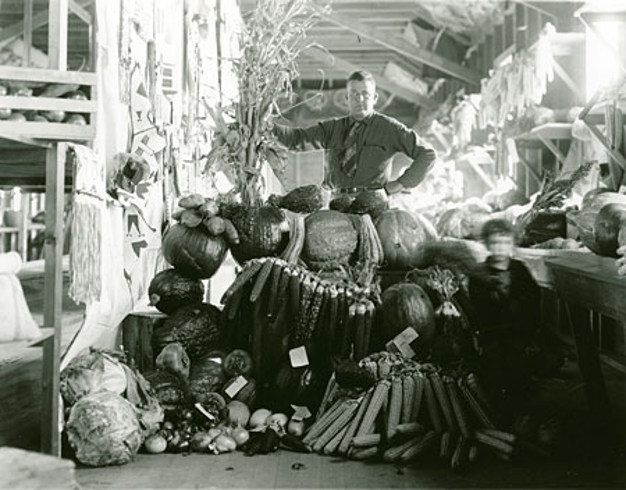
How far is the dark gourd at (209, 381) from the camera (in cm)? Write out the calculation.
Endpoints: (202, 358), (202, 400)
Physical span ≈ 22.6 cm
Apparent span = 400 - 358 = 42 px
Focal length ≈ 760 px
Distance = focal length * physical span / apparent span = 760 * 22.6 / 42 = 409.0 cm
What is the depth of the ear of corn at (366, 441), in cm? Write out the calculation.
Endpoints: (351, 443), (380, 439)
Physical span ≈ 13.3 cm
Apparent span = sqrt((380 - 351)^2 + (443 - 439)^2) = 29 px
Distance = focal length * physical span / apparent span = 760 * 13.3 / 29 = 348.6 cm
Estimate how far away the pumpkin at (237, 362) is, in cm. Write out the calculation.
Endpoints: (223, 362), (252, 362)
Physical span ≈ 15.8 cm
Apparent span = 252 - 223 = 29 px
Distance = focal length * physical span / apparent span = 760 * 15.8 / 29 = 414.1 cm
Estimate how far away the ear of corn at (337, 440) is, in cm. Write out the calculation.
Endpoints: (349, 425), (323, 452)
Physical span ≈ 17.1 cm
Apparent span = sqrt((349 - 323)^2 + (452 - 425)^2) = 37 px
Distance = focal length * physical span / apparent span = 760 * 17.1 / 37 = 351.2 cm
